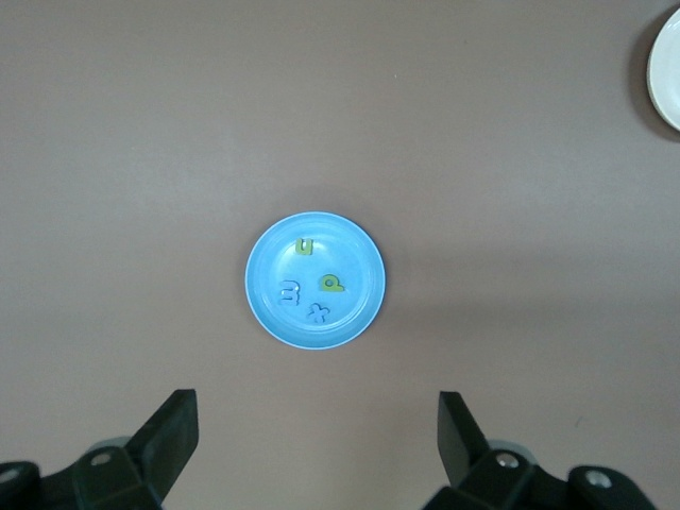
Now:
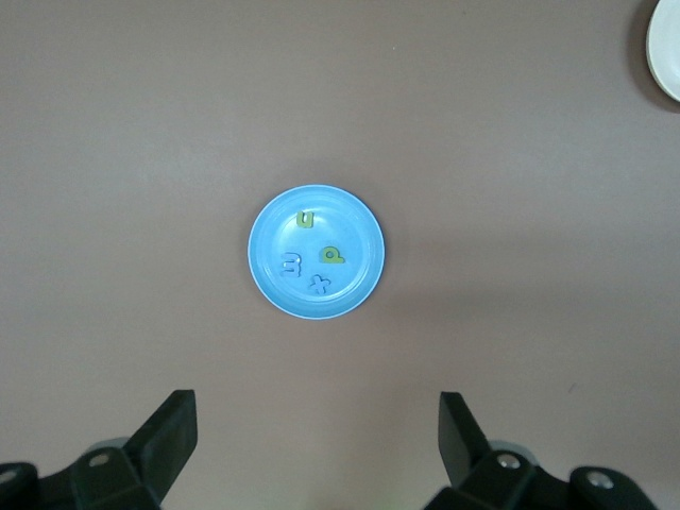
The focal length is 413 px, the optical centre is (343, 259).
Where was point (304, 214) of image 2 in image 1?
[303, 240]
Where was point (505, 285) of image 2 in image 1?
[508, 314]
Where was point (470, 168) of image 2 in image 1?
[472, 196]
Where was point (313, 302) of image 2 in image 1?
[312, 331]
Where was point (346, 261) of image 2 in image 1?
[346, 290]
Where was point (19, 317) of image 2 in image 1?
[7, 344]
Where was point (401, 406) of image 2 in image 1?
[401, 439]
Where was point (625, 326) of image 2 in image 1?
[632, 358]
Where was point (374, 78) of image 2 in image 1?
[375, 105]
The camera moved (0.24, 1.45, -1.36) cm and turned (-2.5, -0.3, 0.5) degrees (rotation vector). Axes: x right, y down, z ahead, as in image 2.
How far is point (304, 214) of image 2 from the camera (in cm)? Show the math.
Match in image 1: (303, 240)
Lens distortion: small
Without the rotation = (303, 240) rotated by (2.5, 0.3, -0.5) degrees = (305, 222)
Shift in y = 222 - 214 = 8 px, too small to triangulate
Estimated depth ≈ 61.6 cm
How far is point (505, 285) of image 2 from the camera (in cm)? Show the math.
Match in image 1: (508, 314)
Lens distortion: small
Without the rotation = (508, 314) rotated by (2.5, 0.3, -0.5) degrees = (510, 294)
Shift in y = 294 - 285 = 9 px, too small to triangulate
Estimated depth ≈ 64.3 cm
